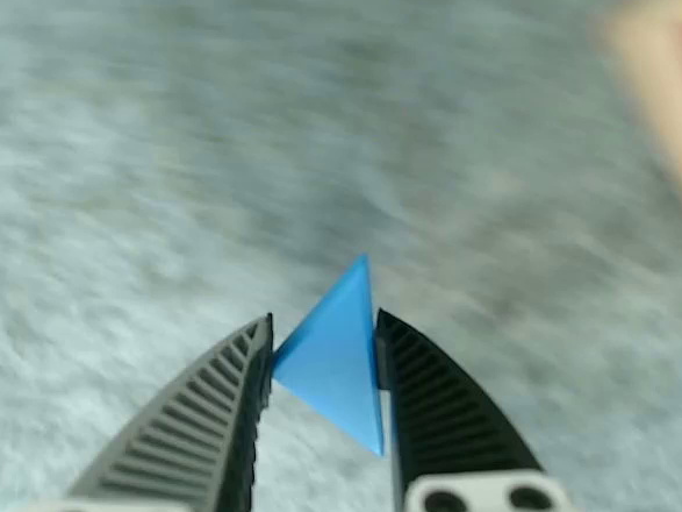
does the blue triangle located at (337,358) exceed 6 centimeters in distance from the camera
yes

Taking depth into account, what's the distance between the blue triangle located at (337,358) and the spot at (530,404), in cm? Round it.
10

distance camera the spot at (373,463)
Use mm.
193

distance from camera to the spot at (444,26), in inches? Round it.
4

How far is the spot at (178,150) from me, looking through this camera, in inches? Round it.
5

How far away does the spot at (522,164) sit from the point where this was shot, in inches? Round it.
5

